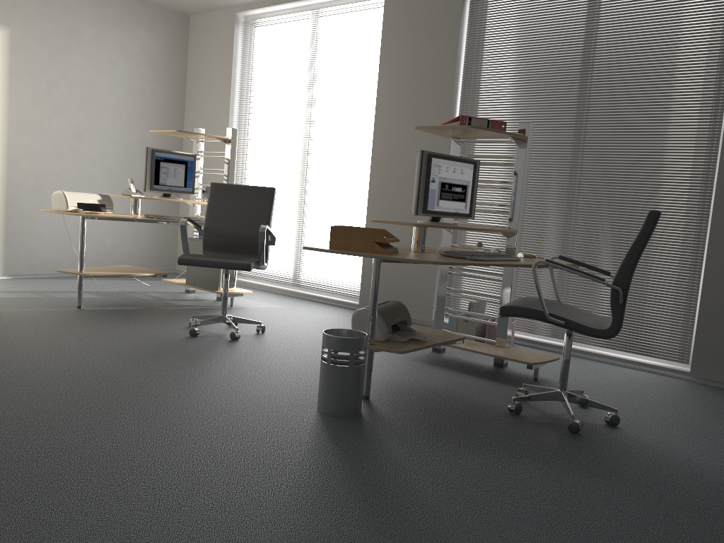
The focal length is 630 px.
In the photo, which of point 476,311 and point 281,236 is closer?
point 476,311

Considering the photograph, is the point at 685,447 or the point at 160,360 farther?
the point at 160,360

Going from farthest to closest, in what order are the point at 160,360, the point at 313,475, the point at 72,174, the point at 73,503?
the point at 72,174 > the point at 160,360 > the point at 313,475 > the point at 73,503

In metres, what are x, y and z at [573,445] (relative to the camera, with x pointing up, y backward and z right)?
(-0.76, -2.73, 0.92)

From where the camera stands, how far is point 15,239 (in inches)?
238

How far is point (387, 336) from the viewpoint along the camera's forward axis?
10.4 ft

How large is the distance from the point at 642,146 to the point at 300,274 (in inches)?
134

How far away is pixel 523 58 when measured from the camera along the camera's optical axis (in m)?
4.87

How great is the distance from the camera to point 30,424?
2455 millimetres

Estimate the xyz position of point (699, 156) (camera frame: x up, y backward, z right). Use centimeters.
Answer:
(76, -414, 223)

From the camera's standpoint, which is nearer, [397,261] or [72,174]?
[397,261]

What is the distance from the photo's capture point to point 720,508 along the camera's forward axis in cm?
222

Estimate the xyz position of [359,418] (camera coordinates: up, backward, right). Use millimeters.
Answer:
(-668, -2842, -11)

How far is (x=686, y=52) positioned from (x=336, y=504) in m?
3.82

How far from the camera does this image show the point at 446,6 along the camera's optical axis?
204 inches

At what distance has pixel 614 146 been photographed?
14.7 feet

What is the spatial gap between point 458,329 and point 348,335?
1980mm

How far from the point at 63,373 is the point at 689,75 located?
423 centimetres

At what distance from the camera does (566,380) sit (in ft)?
10.3

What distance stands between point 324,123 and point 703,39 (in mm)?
3323

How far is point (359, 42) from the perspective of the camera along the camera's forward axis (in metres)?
5.86

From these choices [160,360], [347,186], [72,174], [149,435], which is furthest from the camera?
[72,174]

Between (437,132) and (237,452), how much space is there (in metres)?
2.40
